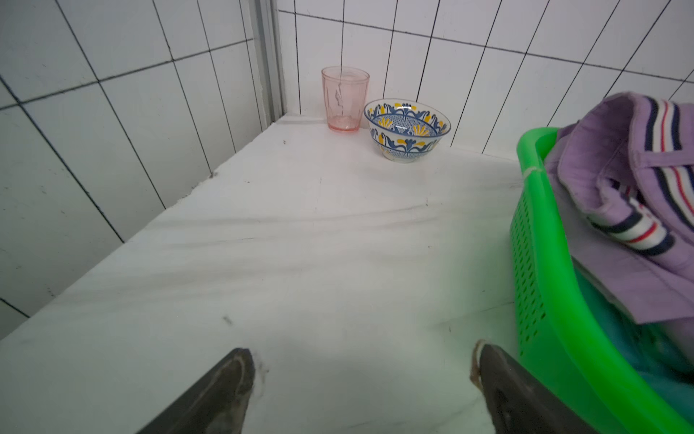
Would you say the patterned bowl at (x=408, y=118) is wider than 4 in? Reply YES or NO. YES
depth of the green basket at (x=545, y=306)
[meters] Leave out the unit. 0.109
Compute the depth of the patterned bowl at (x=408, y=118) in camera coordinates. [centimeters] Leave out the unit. 39.7
